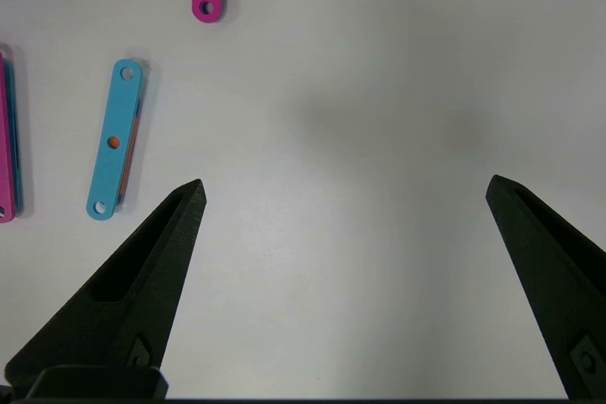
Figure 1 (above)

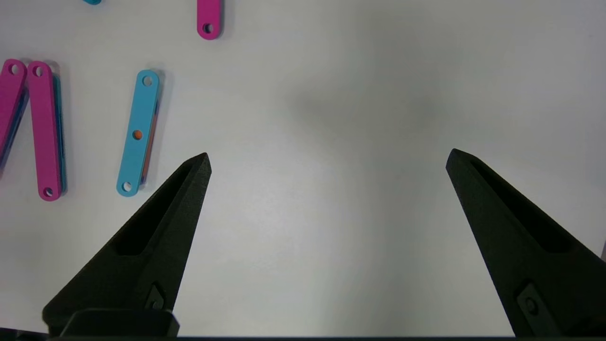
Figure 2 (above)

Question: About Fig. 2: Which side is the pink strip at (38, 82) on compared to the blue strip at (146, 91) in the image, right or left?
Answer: left

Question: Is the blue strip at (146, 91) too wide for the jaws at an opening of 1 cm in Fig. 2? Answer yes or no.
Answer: yes

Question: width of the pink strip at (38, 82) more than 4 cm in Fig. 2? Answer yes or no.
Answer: no

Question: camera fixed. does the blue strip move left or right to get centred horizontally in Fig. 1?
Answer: right

